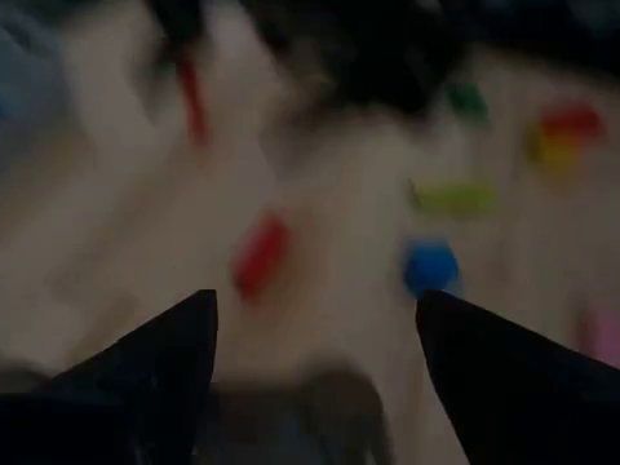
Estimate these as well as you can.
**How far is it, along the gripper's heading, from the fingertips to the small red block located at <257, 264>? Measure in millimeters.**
188mm in the pointing direction.

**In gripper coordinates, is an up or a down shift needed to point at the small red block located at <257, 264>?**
Shift down.

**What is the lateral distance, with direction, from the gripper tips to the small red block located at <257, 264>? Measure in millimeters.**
29mm to the left, roughly.

